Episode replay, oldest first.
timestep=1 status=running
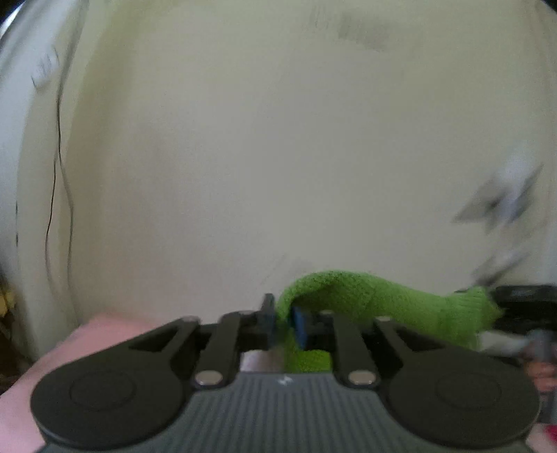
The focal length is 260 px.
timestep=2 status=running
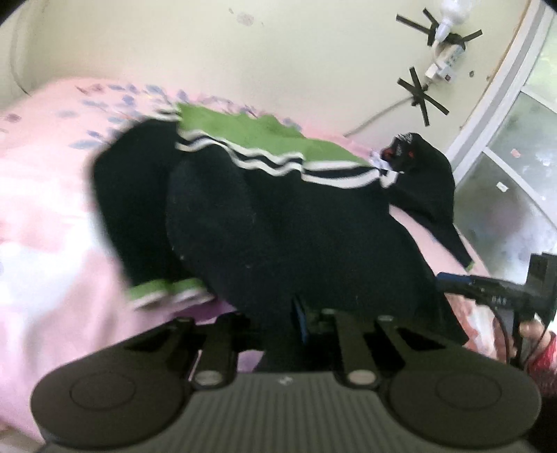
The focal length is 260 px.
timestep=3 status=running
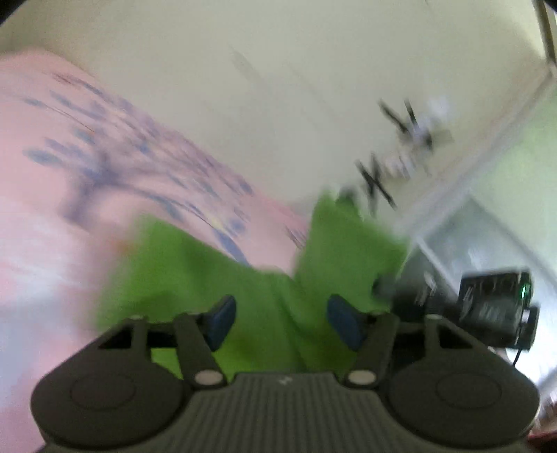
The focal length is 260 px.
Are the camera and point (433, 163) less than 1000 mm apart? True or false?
true
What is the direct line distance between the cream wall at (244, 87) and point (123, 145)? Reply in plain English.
About 291 mm, straight-line.
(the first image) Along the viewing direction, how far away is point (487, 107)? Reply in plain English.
About 383 mm from the camera.
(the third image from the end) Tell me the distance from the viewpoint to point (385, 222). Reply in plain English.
The camera is 447 mm from point (385, 222).
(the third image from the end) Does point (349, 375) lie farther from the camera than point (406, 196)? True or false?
false
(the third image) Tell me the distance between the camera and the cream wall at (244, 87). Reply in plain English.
The camera is 475 mm from the cream wall at (244, 87).
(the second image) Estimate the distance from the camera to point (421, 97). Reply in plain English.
592 mm or so.
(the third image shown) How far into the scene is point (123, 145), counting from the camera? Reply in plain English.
Somewhere near 301 mm.
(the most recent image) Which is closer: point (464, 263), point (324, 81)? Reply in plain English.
Point (324, 81) is in front.
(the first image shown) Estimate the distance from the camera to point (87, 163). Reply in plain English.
It's roughly 392 mm from the lens.
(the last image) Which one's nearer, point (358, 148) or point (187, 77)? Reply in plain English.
The closer one is point (187, 77).
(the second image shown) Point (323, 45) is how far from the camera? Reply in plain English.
About 467 mm.
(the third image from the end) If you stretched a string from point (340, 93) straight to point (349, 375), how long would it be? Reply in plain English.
I get 441 mm.
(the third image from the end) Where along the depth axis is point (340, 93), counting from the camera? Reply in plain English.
Approximately 390 mm.
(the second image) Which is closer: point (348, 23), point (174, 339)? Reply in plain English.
Point (174, 339) is nearer the lens.
